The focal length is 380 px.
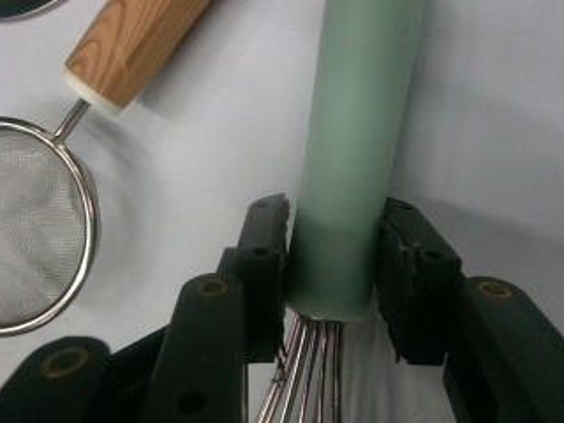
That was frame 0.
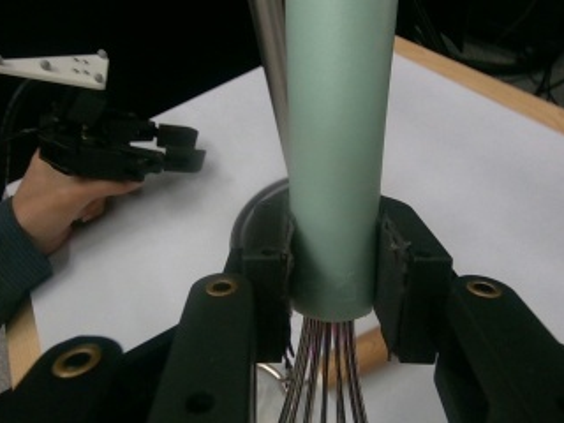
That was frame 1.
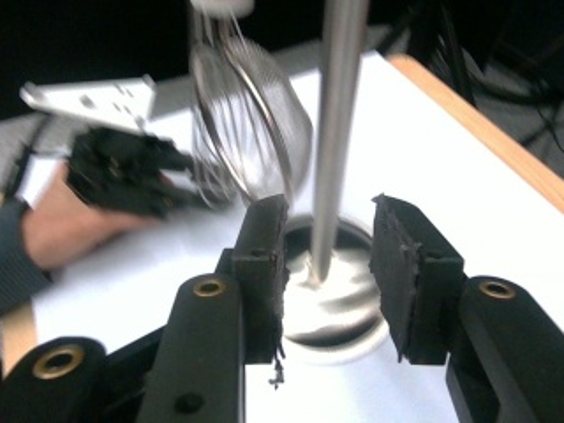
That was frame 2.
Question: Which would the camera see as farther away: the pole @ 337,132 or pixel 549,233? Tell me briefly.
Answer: Pixel 549,233, I'd say.

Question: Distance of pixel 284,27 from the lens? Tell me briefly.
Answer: Roughly 126.1 cm.

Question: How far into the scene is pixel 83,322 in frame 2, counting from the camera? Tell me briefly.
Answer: Pixel 83,322 in frame 2 sits about 33.4 cm away.

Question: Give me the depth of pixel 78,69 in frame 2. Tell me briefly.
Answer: It's about 115.6 cm away.

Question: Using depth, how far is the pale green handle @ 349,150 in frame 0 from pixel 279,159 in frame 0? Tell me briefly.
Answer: Around 4.0 cm, point to point.

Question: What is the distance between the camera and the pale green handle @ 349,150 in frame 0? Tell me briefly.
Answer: Close to 8.3 cm.

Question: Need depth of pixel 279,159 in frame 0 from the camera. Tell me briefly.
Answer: It's 12.0 cm away.

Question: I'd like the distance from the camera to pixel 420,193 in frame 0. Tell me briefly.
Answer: About 10.6 cm from the camera.

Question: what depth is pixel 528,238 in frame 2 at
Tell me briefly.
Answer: About 37.0 cm from the camera.

